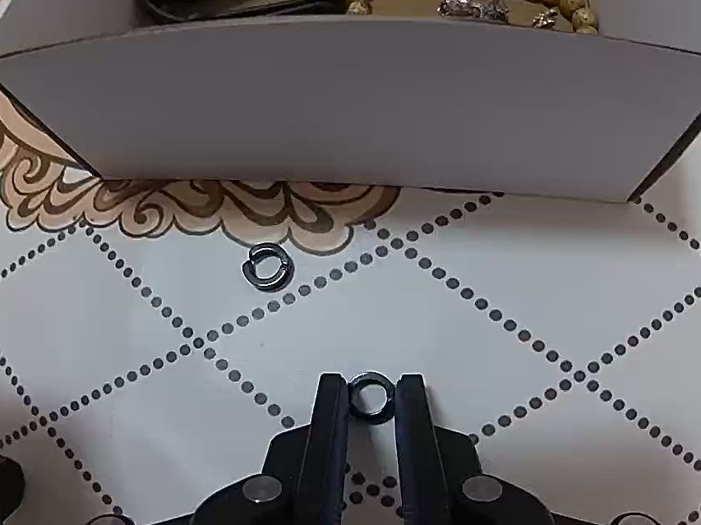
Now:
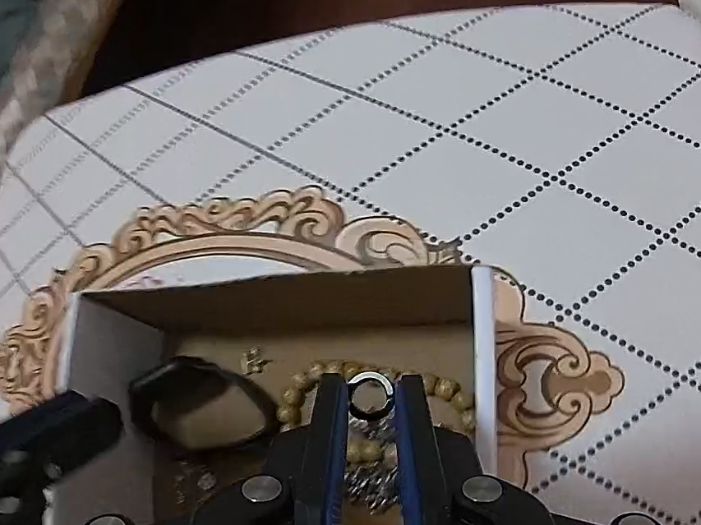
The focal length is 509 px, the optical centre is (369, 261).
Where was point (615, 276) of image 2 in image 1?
out of view
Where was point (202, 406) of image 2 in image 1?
[230, 8]
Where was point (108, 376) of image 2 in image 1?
out of view
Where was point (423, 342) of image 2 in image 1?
out of view
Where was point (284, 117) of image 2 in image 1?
out of view
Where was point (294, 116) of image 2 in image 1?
out of view
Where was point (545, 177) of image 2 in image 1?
out of view
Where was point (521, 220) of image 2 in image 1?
out of view
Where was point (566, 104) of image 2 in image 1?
out of view
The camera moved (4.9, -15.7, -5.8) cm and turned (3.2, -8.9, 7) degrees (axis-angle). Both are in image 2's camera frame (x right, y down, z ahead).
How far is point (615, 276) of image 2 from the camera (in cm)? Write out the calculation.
In image 1: out of view, so can't triangulate
Depth ~ 21.6 cm
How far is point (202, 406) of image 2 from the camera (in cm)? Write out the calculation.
In image 1: (230, 8)
Lens distortion: too large to triangulate
Depth ~ 24.5 cm
